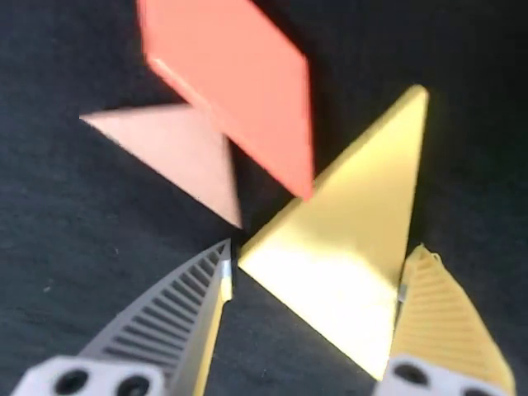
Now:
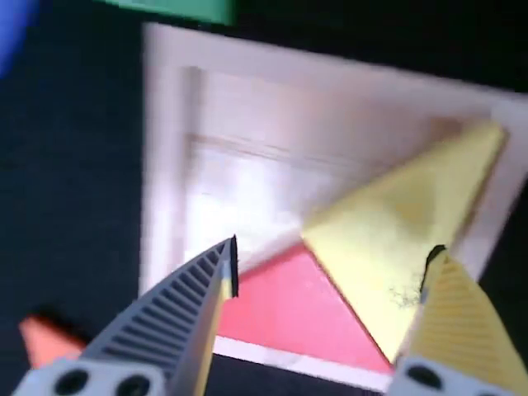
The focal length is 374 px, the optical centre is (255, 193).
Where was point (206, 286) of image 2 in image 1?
on the gripper
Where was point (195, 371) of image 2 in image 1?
on the gripper
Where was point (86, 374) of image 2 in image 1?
on the gripper
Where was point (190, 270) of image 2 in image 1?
on the gripper
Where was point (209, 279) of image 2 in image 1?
on the gripper
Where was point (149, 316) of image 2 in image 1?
on the gripper
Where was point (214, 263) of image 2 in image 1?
on the gripper
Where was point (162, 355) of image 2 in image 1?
on the gripper
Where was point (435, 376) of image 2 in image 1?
on the gripper
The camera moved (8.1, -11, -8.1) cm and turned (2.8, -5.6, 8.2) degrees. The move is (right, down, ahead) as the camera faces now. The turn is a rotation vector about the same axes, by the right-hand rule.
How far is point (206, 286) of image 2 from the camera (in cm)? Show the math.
Same point in image 1: it moves with the camera, so can't triangulate
Depth by eye: about 10.5 cm
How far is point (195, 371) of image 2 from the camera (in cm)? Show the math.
Same point in image 1: it moves with the camera, so can't triangulate
Depth by eye: about 8.7 cm
